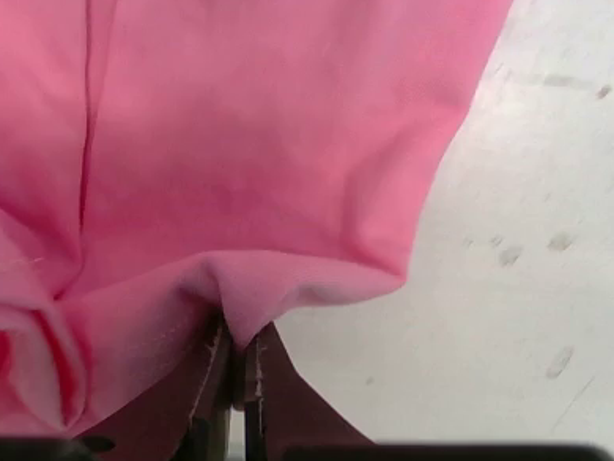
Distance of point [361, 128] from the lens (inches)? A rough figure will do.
7
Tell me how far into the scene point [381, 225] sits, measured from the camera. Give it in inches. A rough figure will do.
7
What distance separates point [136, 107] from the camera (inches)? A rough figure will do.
6
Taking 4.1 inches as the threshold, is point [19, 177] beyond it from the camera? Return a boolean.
true
